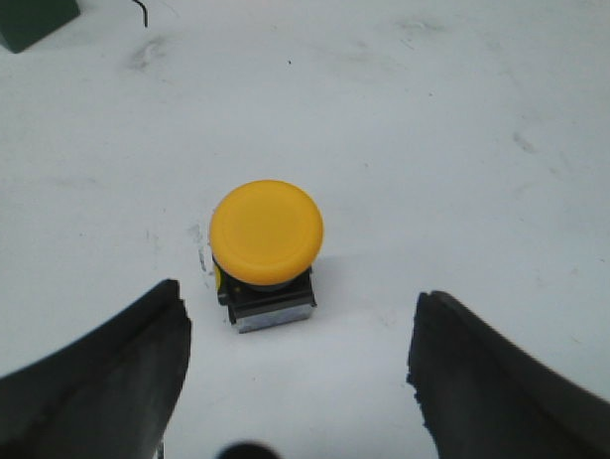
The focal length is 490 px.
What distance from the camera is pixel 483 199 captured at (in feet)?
0.84

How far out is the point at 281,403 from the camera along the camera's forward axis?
0.21 metres

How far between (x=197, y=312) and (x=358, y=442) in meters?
0.09

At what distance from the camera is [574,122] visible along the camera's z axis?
28.4cm

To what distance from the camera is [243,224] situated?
0.519 ft

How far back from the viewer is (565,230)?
9.89 inches

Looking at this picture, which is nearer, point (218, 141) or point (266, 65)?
point (218, 141)

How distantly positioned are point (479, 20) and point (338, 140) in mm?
142

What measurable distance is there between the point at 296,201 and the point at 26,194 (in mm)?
156

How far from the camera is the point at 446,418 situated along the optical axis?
9.9 centimetres

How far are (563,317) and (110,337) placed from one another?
212 millimetres

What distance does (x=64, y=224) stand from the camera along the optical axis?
0.776ft

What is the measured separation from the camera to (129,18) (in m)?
0.30

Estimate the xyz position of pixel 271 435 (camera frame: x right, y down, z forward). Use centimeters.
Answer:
(-1.4, 8.3, 20.2)

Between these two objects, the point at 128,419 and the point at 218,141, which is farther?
the point at 218,141

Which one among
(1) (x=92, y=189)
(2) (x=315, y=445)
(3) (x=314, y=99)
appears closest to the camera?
(2) (x=315, y=445)

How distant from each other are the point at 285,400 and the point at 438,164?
146mm

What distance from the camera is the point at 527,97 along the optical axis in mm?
291

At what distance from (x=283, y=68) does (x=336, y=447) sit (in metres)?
0.21

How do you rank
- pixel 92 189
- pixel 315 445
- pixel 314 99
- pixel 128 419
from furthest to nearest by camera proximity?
pixel 314 99 → pixel 92 189 → pixel 315 445 → pixel 128 419

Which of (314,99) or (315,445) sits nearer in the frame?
(315,445)

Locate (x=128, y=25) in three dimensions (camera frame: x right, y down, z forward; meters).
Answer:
(-0.109, -0.126, 0.299)

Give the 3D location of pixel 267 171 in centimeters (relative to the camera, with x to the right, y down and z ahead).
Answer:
(-2.0, -3.1, 25.6)
